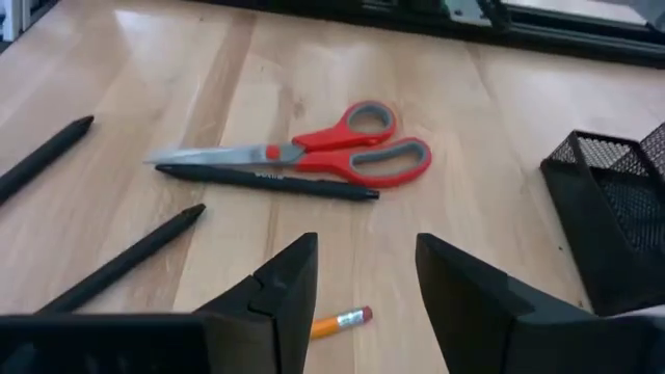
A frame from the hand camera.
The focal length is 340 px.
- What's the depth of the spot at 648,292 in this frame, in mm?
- 179 mm.
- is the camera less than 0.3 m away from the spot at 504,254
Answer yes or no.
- Yes.
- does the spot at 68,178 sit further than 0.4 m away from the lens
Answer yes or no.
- No.
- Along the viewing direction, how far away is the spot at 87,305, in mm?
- 166 mm.
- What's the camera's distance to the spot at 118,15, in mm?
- 317 mm.
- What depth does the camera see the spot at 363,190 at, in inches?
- 8.9 in.
